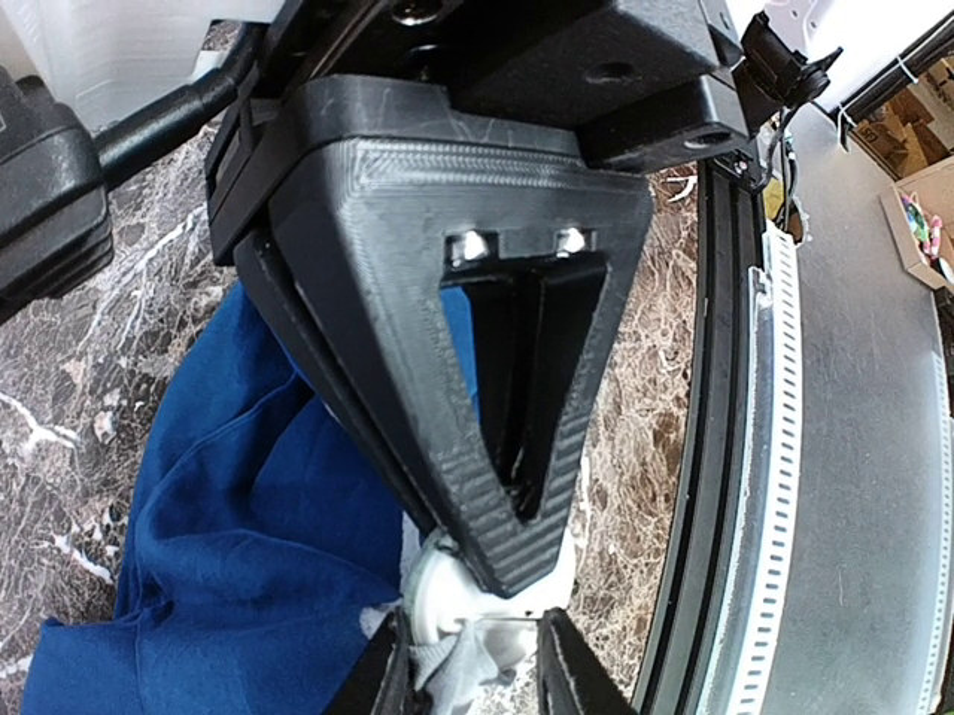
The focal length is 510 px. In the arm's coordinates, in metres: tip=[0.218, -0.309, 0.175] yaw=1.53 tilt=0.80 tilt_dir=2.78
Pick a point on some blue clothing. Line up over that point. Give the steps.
Blue clothing: pixel (263, 542)
Going straight down, the gripper lands at: (476, 630)
Error right in the image ≈ -0.049 m
Error up in the image ≈ 0.015 m
Image right, in the arm's axes = (cos(yaw), sin(yaw)) = (cos(1.53), sin(1.53)) = (0.041, 0.999)
Image up, in the arm's axes = (-sin(yaw), cos(yaw)) = (-0.999, 0.041)
Move = error right × image right + error up × image up = -0.049 × (0.041, 0.999) + 0.015 × (-0.999, 0.041) = (-0.017, -0.048) m
Target = tip + move = (0.218, -0.309) + (-0.017, -0.048) = (0.201, -0.357) m
Distance to move = √((-0.017)² + (-0.048)²) = 0.051 m
Already lined up (within 0.02 m)? 0.051 ≥ 0.02, so no
